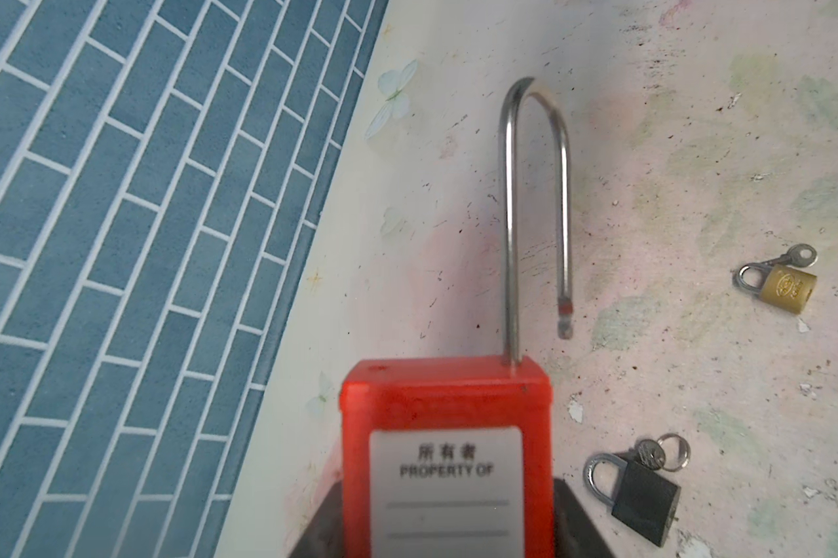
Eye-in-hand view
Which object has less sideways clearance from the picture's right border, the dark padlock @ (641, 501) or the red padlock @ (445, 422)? The dark padlock
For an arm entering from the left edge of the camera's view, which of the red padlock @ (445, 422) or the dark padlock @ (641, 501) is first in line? The red padlock
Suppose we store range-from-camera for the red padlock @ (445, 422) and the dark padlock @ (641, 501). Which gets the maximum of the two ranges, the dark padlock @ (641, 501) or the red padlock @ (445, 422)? The dark padlock
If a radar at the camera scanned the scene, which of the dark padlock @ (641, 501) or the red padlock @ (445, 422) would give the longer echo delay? The dark padlock
